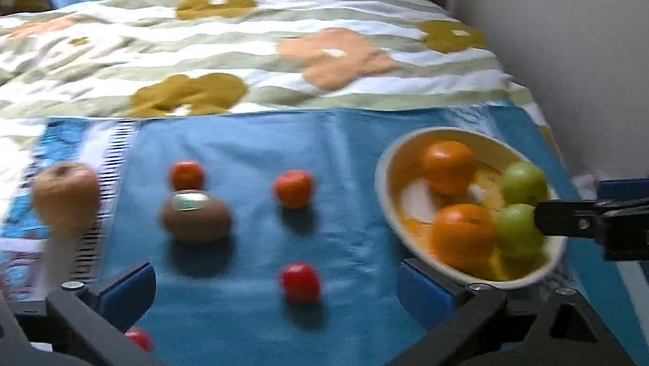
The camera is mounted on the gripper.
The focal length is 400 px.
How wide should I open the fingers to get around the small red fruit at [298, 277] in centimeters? 3.1 centimetres
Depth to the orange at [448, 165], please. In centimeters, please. 35.4 centimetres
